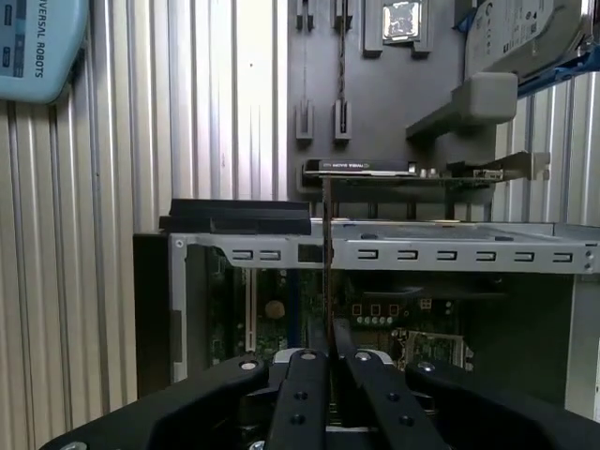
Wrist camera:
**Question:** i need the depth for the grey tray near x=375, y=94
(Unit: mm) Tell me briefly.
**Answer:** Looks like 353 mm.

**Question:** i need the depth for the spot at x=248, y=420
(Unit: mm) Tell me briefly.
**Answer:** Looks like 105 mm.

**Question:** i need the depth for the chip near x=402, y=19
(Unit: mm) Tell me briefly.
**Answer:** Looks like 341 mm.

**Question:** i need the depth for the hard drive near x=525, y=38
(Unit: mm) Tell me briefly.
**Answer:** Looks like 260 mm.

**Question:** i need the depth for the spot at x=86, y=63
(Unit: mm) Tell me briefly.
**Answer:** Looks like 358 mm.

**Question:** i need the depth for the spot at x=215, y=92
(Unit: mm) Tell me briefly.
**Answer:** Looks like 361 mm.

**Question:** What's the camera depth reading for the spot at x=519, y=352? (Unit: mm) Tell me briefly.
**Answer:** Looks like 276 mm.

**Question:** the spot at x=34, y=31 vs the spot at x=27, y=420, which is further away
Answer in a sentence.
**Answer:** The spot at x=27, y=420 is further away.

